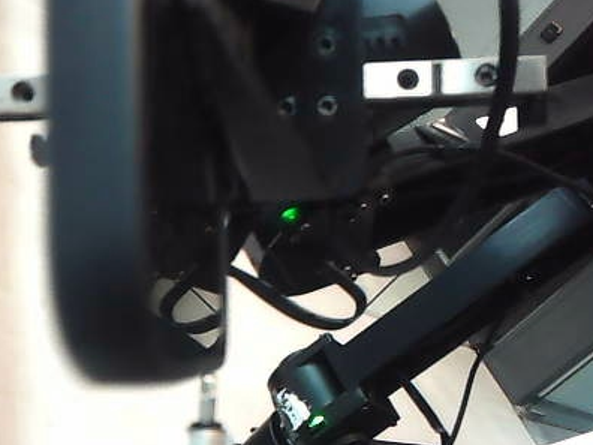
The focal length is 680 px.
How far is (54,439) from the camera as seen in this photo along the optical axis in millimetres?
1475

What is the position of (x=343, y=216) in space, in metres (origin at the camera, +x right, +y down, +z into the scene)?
(0.022, -0.003, 0.317)

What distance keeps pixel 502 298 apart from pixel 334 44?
0.336 metres

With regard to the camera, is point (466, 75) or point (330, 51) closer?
point (330, 51)

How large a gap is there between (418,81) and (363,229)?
0.145 metres

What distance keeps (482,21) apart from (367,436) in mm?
3908

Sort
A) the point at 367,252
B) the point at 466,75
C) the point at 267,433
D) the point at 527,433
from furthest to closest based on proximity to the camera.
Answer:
1. the point at 527,433
2. the point at 267,433
3. the point at 367,252
4. the point at 466,75

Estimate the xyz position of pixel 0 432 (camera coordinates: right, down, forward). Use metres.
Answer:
(-0.623, 0.442, 1.404)

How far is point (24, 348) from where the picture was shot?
1.626m

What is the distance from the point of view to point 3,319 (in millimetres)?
1655

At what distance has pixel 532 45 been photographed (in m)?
3.755

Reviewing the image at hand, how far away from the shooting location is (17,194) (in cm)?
209.2

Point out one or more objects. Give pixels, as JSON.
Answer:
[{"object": "black rounded glossy phone", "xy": [120, 129]}]

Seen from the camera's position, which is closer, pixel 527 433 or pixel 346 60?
pixel 346 60

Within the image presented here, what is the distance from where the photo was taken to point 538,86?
0.199 m

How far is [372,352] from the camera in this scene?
0.472m

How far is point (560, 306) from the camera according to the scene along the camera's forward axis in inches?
138.39

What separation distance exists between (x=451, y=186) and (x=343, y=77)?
0.660ft
